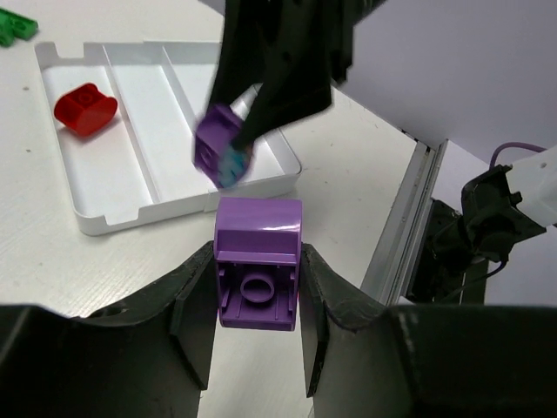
From the camera's point of view, how much farther is the point at <66, 214> than the point at <211, 151>? Along the optical axis, the point at <66, 214> is offset behind the point at <211, 151> by 9.7 cm.
depth from camera for the point at <89, 230> The estimated depth of the point at <89, 230> from the camera is 33.8 cm.
Check which of the point at <409, 64> and the point at <27, 242> is farther from the camera. Of the point at <409, 64> and the point at <27, 242>, the one sitting further away is the point at <409, 64>.
Does the camera see the point at <147, 300> from a shorter distance than the point at <453, 114>? Yes or no? Yes
